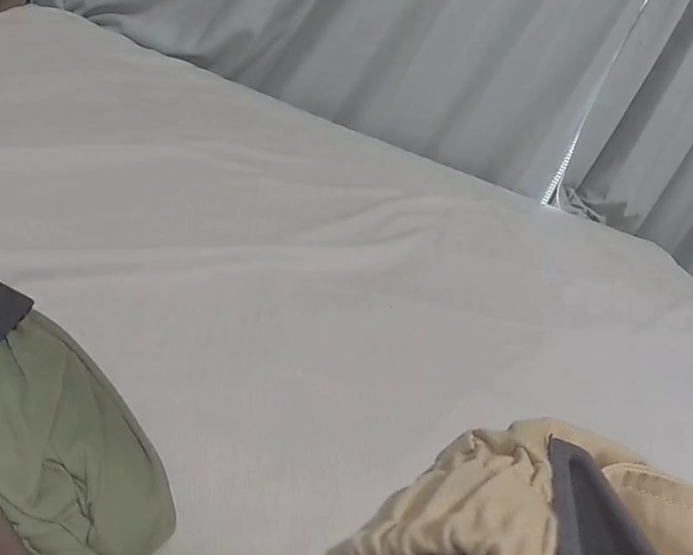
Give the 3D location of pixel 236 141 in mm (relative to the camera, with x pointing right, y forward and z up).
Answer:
(-183, 743, 208)

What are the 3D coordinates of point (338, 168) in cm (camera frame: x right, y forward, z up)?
(-1.9, 82.9, 19.2)

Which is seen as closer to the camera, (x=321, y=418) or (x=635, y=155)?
(x=321, y=418)

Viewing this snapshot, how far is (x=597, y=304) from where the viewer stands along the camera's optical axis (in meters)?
0.72

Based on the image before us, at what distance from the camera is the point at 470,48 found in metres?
1.02

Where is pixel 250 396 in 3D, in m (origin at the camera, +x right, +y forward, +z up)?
(-0.073, 0.351, -0.086)

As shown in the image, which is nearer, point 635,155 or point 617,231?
point 635,155

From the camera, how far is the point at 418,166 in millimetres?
1049

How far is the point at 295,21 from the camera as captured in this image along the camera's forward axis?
3.286 feet

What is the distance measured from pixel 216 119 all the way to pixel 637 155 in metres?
1.17

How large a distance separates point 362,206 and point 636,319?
53.3 cm

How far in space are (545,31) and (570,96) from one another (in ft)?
0.68

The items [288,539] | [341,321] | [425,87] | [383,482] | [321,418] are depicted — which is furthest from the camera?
[425,87]

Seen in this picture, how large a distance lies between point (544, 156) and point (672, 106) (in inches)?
17.65

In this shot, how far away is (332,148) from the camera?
91.6 centimetres

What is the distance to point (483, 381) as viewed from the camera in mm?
451

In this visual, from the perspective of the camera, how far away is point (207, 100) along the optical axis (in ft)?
2.81

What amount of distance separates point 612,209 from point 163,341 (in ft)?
4.50

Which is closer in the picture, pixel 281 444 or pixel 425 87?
pixel 281 444

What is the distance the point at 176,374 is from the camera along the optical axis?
34.4 centimetres

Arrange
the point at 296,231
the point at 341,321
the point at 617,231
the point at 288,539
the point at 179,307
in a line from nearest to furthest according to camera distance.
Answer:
the point at 288,539
the point at 179,307
the point at 341,321
the point at 296,231
the point at 617,231

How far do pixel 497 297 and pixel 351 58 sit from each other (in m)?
0.72

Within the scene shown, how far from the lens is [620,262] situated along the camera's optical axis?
3.335ft
